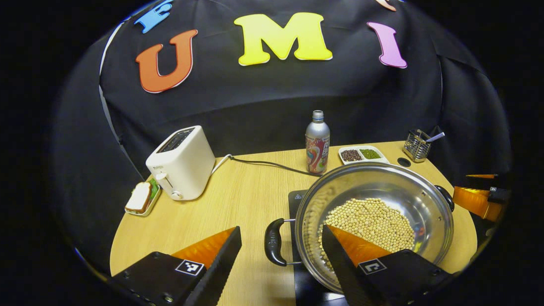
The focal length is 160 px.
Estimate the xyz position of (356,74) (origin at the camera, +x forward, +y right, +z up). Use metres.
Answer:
(0.485, 0.322, 0.358)

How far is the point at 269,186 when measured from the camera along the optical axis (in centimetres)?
41.2

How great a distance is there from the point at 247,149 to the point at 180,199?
1.162 feet

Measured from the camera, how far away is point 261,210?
34.5 cm

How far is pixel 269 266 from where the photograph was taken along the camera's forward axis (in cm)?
22.2

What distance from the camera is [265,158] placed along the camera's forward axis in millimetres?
523

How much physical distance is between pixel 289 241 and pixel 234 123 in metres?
0.49

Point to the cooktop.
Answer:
(315,299)

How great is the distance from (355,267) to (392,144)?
1.963 feet

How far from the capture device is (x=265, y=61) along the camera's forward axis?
46.9 cm

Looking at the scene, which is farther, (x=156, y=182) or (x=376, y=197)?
(x=156, y=182)

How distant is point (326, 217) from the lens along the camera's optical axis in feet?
0.76

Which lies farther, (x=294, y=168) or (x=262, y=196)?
(x=294, y=168)

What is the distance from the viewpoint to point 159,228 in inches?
11.86

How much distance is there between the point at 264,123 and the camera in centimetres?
59.5

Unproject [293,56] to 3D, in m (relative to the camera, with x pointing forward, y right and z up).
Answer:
(0.461, 0.067, 0.391)

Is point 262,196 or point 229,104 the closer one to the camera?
point 262,196

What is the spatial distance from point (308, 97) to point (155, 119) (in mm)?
649
